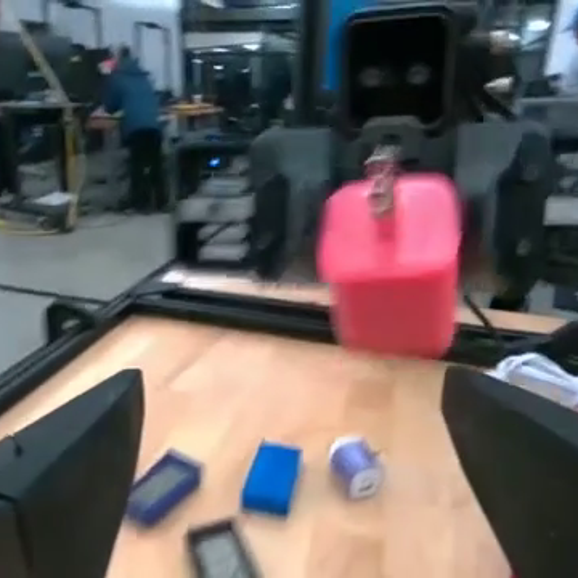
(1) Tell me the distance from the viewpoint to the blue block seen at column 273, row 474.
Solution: 0.389 m
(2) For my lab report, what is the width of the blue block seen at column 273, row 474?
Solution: 0.036 m
